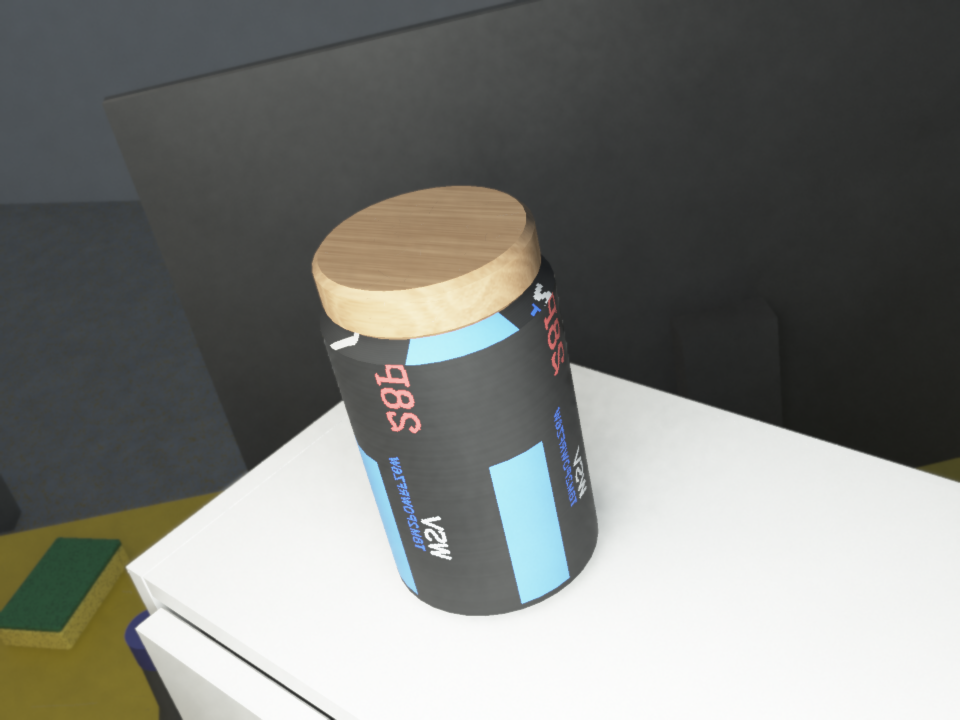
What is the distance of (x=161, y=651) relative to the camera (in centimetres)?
38.6

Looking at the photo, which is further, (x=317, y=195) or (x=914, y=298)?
(x=914, y=298)

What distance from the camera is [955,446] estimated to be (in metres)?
0.726

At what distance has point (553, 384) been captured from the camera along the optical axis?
0.312 metres

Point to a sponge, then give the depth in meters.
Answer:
[62, 592], 0.932 meters

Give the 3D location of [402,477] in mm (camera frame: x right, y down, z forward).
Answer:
(-22, 34, 316)

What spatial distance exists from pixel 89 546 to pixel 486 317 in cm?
78.9

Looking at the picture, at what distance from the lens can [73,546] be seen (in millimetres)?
981

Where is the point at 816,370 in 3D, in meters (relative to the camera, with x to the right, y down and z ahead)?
(0.206, 0.006, 0.676)

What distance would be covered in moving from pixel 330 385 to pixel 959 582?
38.6cm

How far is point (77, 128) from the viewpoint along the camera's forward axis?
392.0 cm

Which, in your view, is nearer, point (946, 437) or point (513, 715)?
point (513, 715)

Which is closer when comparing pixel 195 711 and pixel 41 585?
pixel 195 711

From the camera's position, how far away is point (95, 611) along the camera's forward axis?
3.089 ft

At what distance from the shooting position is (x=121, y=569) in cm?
97.7

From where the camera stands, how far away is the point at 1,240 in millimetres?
3960

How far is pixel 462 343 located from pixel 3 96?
13.578ft

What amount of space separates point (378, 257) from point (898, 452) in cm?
52.6
